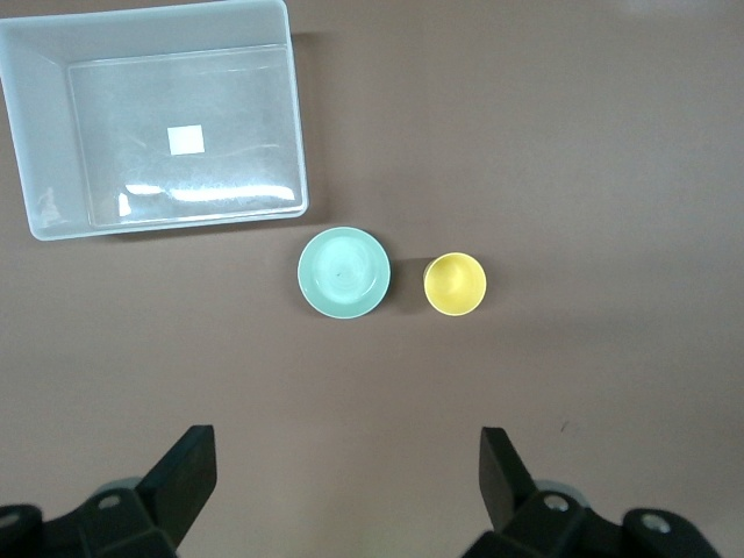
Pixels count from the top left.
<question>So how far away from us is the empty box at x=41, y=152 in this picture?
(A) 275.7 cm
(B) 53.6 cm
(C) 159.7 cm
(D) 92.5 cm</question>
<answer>(B) 53.6 cm</answer>
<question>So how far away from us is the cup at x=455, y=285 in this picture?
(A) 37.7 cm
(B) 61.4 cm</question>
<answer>(B) 61.4 cm</answer>
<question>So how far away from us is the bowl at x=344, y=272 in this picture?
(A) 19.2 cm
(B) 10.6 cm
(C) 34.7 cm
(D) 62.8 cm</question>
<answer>(D) 62.8 cm</answer>
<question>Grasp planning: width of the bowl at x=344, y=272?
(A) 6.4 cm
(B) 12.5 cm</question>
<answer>(B) 12.5 cm</answer>
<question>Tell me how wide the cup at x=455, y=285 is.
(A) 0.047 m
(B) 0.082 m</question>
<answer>(B) 0.082 m</answer>
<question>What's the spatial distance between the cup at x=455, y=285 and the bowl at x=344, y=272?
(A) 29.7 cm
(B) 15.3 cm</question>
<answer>(B) 15.3 cm</answer>
